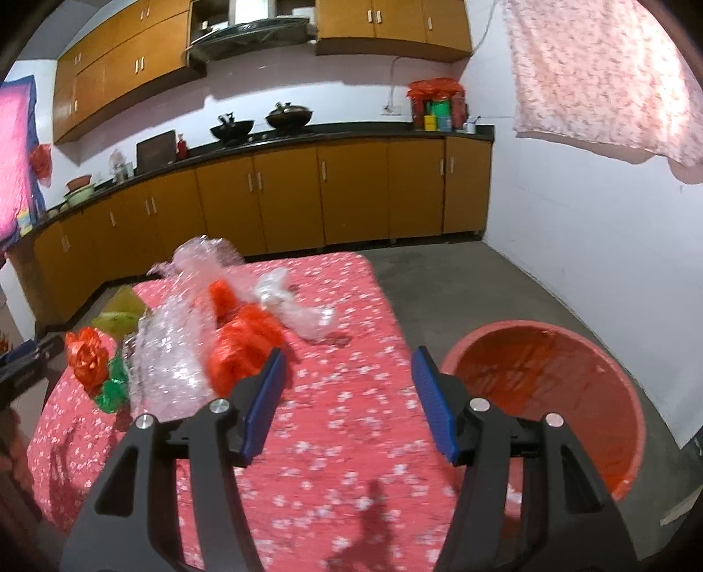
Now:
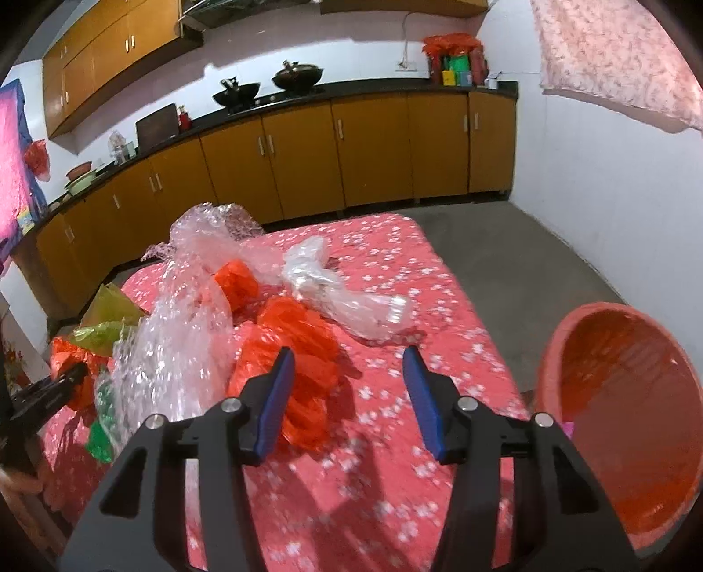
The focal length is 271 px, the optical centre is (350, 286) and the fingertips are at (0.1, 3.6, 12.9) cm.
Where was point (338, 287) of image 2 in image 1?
[291, 302]
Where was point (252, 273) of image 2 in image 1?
[233, 291]
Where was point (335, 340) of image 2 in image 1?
[286, 339]
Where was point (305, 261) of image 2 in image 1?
[270, 283]
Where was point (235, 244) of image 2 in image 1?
[221, 269]
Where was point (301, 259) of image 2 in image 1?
[268, 282]
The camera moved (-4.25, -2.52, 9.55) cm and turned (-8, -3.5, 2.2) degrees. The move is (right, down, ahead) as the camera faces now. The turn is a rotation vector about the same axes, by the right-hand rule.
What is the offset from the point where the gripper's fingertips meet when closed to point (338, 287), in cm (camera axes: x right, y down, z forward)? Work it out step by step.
In image 1: (291, 302)
Lens distortion: small
Without the rotation = (291, 302) rotated by (8, 3.5, -2.2) degrees = (308, 266)
Disparity in x = 308 − 338 = -30 px
Pixels from centre = 308 − 350 = -42 px
Depth = (focal length × move right − pixels from centre × move ahead) ÷ disparity = (271 × (-4.25) − (-42) × 9.55) ÷ (-30) = (-1151.75 − (-401.1)) ÷ (-30) = -750.65 ÷ (-30) = 25.0 cm
Right of the camera = (x − centre x) × depth ÷ focal length = (338 − 350) × 25.0 ÷ 271 = -1.1 cm
Down from the camera = (y − centre y) × depth ÷ focal length = (287 − 286) × 25.0 ÷ 271 = 0.1 cm
From the fingertips = (right, down, depth) − fingertips = (-1.1, 0.1, 25.0) − (0.1, 3.6, 12.9) = (-1.2, -3.5, 12.1) cm
Between the fingers? no
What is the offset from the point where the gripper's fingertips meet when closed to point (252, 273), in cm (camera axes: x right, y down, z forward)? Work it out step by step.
In image 1: (233, 291)
Lens distortion: small
Without the rotation = (233, 291) rotated by (8, 3.5, -2.2) degrees = (251, 257)
Disparity in y = 257 − 273 = -16 px
Pixels from centre = 257 − 286 = -29 px
Depth = (focal length × move down − pixels from centre × move ahead) ÷ disparity = (271 × (-2.52) − (-29) × 9.55) ÷ (-16) = (-682.92 − (-276.95)) ÷ (-16) = -405.97 ÷ (-16) = 25.4 cm
Right of the camera ≈ -9.6 cm
Down from the camera ≈ -1.3 cm
From the fingertips = (right, down, depth) − fingertips = (-9.6, -1.3, 25.4) − (0.1, 3.6, 12.9) = (-9.7, -4.9, 12.5) cm
Between the fingers? no
